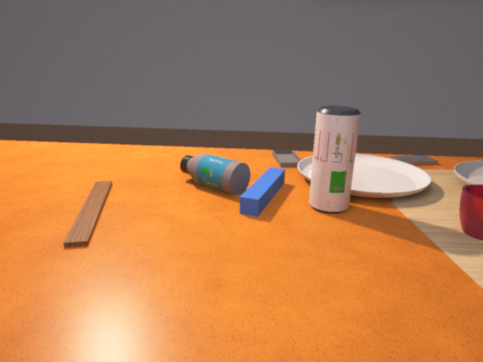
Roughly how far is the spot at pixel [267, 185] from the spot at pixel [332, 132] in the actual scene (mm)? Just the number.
119

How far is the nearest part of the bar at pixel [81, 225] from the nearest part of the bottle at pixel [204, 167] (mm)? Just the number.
106

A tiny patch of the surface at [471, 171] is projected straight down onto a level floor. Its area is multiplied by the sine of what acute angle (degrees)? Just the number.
61

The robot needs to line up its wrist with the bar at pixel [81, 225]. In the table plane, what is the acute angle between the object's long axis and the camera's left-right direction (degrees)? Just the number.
79

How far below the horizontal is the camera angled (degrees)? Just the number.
19

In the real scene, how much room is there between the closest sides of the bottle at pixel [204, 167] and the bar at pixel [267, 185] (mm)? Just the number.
15

